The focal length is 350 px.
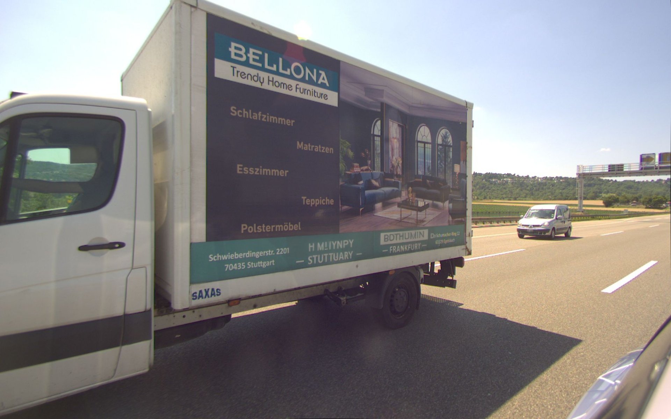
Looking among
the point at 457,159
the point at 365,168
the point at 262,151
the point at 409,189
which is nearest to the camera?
the point at 262,151

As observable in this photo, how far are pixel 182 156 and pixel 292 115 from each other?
101cm

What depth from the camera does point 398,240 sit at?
4065mm

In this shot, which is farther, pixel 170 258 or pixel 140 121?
pixel 170 258

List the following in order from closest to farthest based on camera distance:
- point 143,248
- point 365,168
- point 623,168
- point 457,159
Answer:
point 143,248 < point 365,168 < point 457,159 < point 623,168

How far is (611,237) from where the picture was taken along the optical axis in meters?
17.5

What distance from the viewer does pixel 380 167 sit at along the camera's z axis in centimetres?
384

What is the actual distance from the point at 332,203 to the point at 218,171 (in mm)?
1142

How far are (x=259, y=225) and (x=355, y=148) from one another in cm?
133

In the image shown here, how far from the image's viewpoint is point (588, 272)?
818 centimetres

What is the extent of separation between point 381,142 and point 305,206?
4.07 ft

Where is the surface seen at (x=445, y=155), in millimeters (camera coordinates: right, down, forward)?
(1545, -649, 4701)

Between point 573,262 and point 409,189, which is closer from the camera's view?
point 409,189

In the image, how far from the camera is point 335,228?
3447 millimetres

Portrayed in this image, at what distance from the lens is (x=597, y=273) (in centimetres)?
809

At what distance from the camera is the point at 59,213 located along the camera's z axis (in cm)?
219

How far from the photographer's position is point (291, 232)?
3.11 m

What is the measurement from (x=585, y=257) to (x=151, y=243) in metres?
12.0

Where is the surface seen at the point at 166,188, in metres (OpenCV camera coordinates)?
(-1.33, -0.13, 2.81)

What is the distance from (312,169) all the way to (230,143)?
0.77 metres

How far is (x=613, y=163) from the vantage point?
49557 mm

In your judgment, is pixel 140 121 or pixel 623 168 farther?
pixel 623 168

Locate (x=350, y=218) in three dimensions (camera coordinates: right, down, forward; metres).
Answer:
(0.20, 0.13, 3.57)
